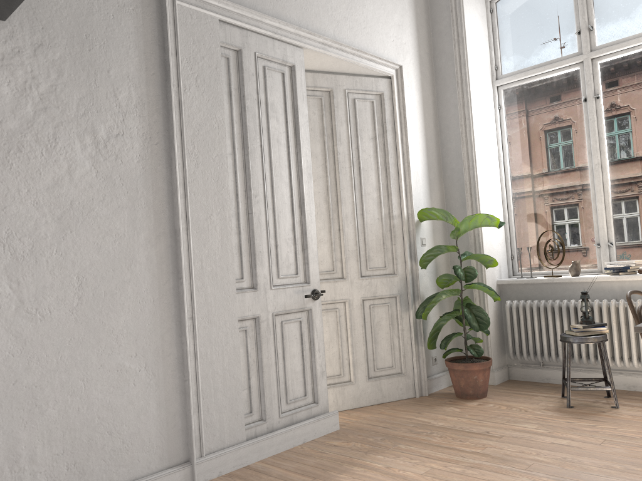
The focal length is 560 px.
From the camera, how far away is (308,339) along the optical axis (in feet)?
13.0

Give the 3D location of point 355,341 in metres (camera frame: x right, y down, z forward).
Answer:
(0.28, 0.79, 4.61)

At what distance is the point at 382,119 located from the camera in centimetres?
487

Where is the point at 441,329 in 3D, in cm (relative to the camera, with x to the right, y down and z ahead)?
(104, 72, 479)

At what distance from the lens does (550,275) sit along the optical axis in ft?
16.3

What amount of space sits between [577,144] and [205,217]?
351 centimetres

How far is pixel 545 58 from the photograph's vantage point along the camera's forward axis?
5193 millimetres

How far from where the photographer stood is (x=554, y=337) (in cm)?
483

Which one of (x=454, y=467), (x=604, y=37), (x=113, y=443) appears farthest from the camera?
(x=604, y=37)

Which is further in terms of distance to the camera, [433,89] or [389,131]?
[433,89]

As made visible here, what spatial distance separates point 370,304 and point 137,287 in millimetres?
2227

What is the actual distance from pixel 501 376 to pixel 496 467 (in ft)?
7.07

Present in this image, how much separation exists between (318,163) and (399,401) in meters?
2.12

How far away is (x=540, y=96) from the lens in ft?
17.2

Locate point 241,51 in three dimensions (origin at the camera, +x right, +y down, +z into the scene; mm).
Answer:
(-527, -1288, 3696)

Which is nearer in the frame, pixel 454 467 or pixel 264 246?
pixel 454 467

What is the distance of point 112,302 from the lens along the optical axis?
2.90 meters

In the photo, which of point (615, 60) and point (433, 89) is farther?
point (433, 89)

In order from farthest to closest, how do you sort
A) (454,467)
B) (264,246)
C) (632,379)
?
(632,379)
(264,246)
(454,467)

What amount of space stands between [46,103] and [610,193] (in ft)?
14.4

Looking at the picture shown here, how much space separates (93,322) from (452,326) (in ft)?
11.5

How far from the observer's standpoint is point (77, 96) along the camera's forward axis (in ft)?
9.37

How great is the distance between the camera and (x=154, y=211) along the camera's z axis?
3122 millimetres
